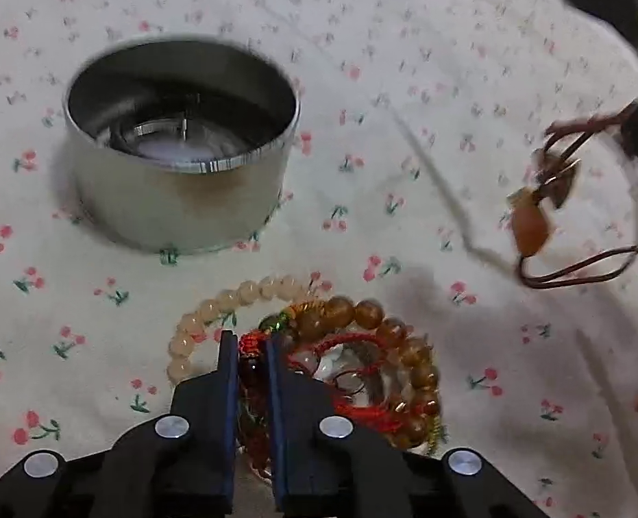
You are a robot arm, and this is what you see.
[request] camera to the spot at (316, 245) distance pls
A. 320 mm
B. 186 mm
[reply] B
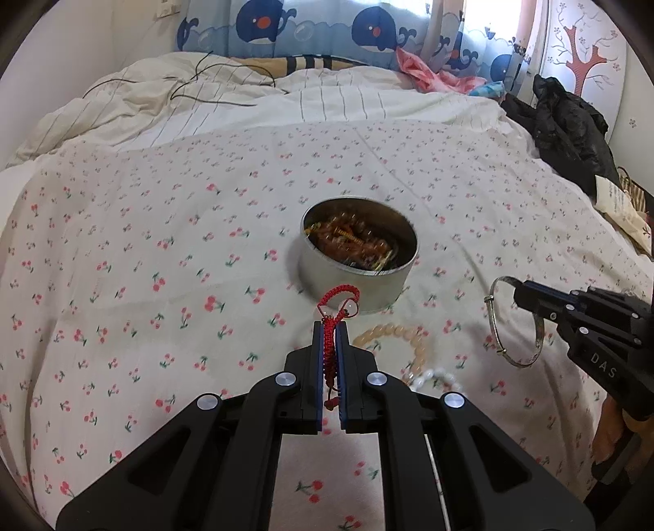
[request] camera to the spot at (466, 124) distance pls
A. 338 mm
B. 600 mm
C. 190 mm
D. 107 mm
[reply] B
